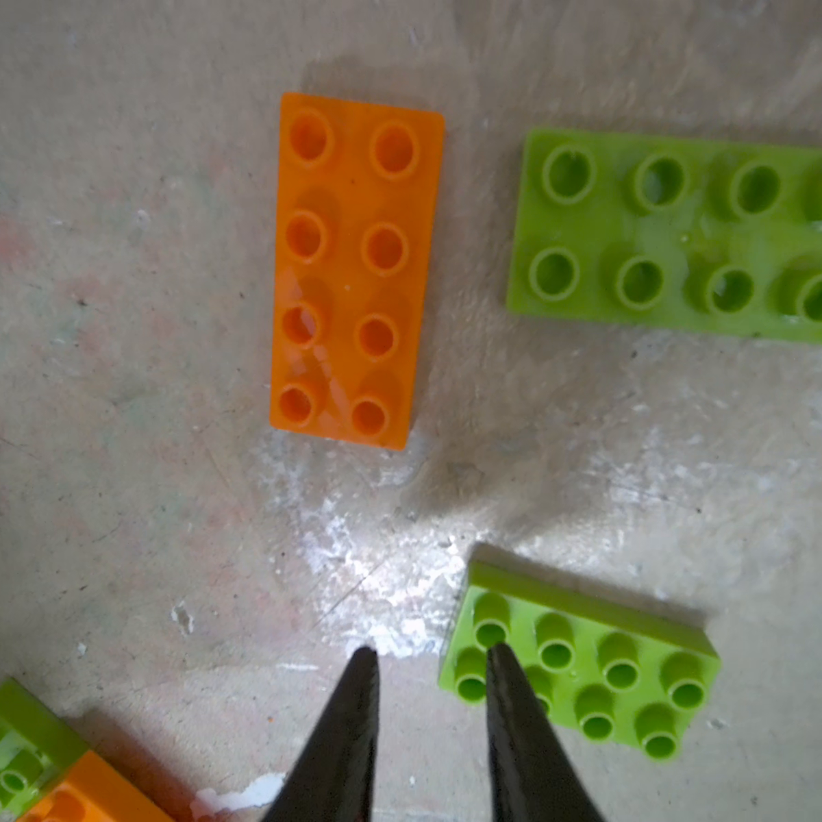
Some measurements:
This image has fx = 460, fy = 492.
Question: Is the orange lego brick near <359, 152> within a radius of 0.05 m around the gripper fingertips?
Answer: No

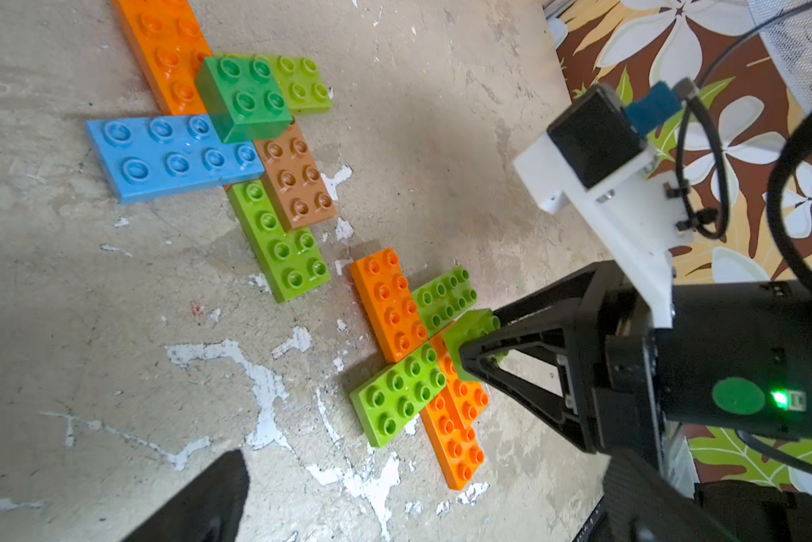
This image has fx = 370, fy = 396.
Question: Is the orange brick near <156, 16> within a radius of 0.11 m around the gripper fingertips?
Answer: No

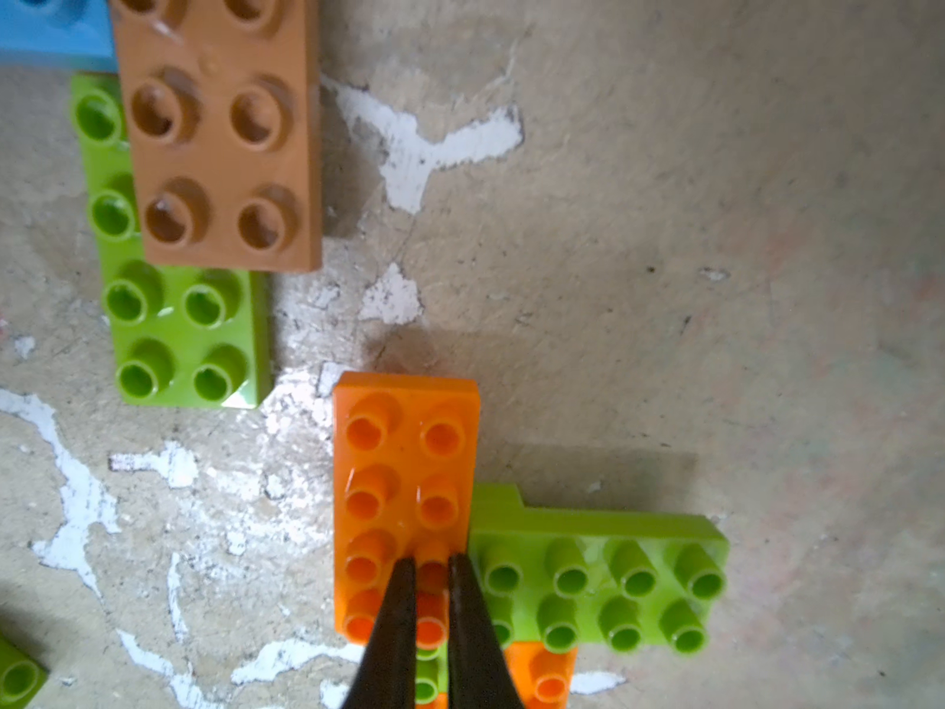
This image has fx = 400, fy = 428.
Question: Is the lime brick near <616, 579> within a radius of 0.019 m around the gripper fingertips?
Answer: No

